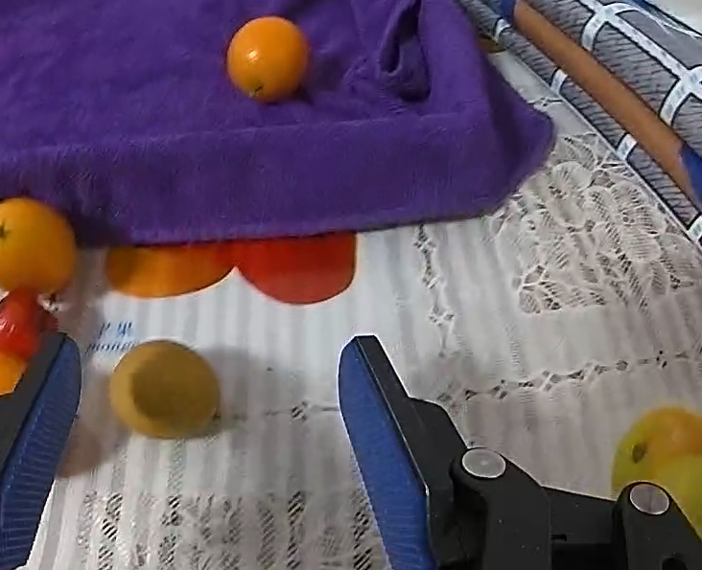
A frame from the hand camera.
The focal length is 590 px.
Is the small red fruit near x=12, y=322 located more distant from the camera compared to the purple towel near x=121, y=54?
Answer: no
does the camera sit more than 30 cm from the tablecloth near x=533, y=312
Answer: no
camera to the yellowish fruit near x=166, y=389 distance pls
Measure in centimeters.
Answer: 14.0 cm
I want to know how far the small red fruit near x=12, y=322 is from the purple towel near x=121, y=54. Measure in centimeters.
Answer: 16.4 cm
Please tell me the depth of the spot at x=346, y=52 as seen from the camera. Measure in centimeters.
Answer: 24.5 cm
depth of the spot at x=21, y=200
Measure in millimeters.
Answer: 157 mm
